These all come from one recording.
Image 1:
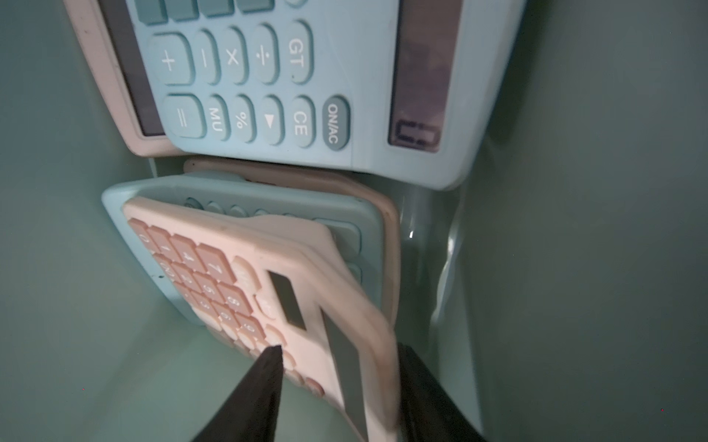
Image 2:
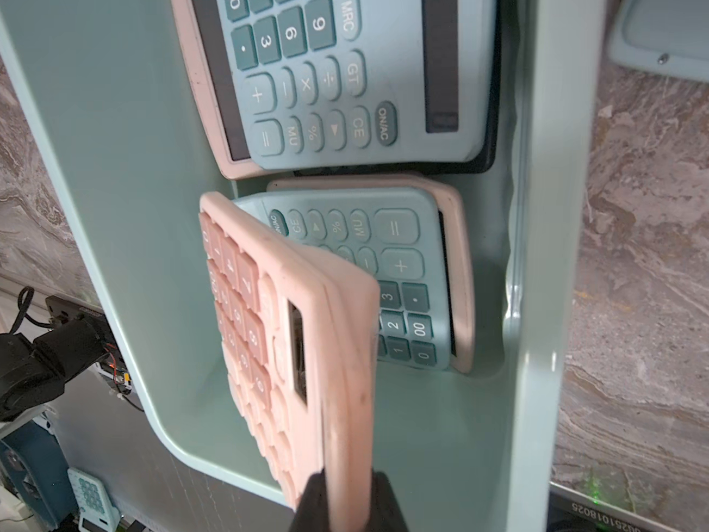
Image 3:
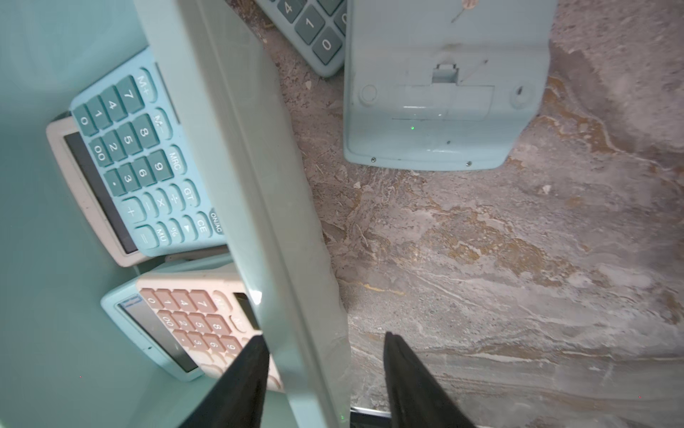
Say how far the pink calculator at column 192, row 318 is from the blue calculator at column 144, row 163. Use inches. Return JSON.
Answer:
{"result_in": 4.2}
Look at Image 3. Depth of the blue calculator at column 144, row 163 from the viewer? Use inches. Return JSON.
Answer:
{"result_in": 6.6}
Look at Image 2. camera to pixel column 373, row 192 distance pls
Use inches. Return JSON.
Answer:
{"result_in": 7.3}
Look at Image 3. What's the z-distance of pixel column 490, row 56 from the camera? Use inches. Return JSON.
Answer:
{"result_in": 5.3}
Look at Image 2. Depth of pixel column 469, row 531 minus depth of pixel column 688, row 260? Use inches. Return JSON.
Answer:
{"result_in": -1.9}
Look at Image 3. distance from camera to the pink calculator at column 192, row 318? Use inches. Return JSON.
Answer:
{"result_in": 6.8}
